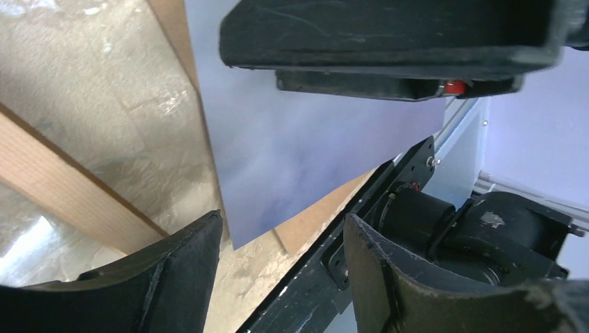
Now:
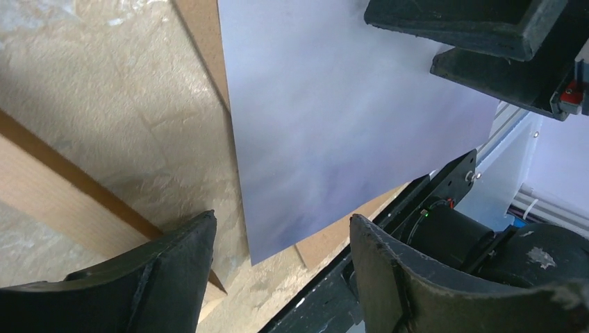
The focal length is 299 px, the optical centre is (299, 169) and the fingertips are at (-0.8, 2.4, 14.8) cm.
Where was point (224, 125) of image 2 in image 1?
[197, 110]
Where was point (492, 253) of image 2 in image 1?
[455, 225]
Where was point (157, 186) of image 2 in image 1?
[137, 169]
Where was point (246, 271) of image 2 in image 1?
[228, 257]
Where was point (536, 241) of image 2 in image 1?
[487, 207]
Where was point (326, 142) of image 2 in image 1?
[292, 127]
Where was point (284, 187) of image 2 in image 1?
[258, 170]
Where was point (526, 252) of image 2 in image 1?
[480, 217]
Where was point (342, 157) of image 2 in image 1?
[310, 142]
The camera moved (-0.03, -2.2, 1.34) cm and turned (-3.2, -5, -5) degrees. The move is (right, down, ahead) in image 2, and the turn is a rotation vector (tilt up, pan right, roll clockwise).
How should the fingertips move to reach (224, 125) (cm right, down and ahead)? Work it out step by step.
Match in image 1: (197, 110)
Lens distortion: small
Without the rotation = (197, 110) rotated by (3.2, 5, 5) degrees = (230, 87)
Shift in y = 87 − 125 = -38 px
Pixels from centre = 87 − 169 = -82 px
Depth = (focal length × move down − pixels from centre × move ahead) ÷ shift = (299 × (-2.2) − (-82) × 1.34) ÷ (-38) = (-657.8 − (-109.88)) ÷ (-38) = -547.92 ÷ (-38) = 14.4 cm
Right of the camera = (x − centre x) × depth ÷ focal length = (224 − 299) × 14.4 ÷ 299 = -3.6 cm
Down from the camera = (y − centre y) × depth ÷ focal length = (125 − 169) × 14.4 ÷ 299 = -2.1 cm
From the fingertips = (right, down, depth) − fingertips = (-3.6, -2.1, 14.4) − (-0.8, 2.4, 14.8) = (-2.8, -4.5, -0.4) cm
Between the fingers? no
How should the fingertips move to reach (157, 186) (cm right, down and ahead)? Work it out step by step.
Match in image 1: (137, 169)
Lens distortion: small
Without the rotation = (137, 169) rotated by (3.2, 5, 5) degrees = (170, 140)
Shift in y = 140 − 186 = -46 px
Pixels from centre = 140 − 169 = -29 px
Depth = (focal length × move down − pixels from centre × move ahead) ÷ shift = (299 × (-2.2) − (-29) × 1.34) ÷ (-46) = (-657.8 − (-38.86)) ÷ (-46) = -618.94 ÷ (-46) = 13.5 cm
Right of the camera = (x − centre x) × depth ÷ focal length = (157 − 299) × 13.5 ÷ 299 = -6.4 cm
Down from the camera = (y − centre y) × depth ÷ focal length = (186 − 169) × 13.5 ÷ 299 = 0.8 cm
From the fingertips = (right, down, depth) − fingertips = (-6.4, 0.8, 13.5) − (-0.8, 2.4, 14.8) = (-5.6, -1.6, -1.3) cm
Between the fingers? no
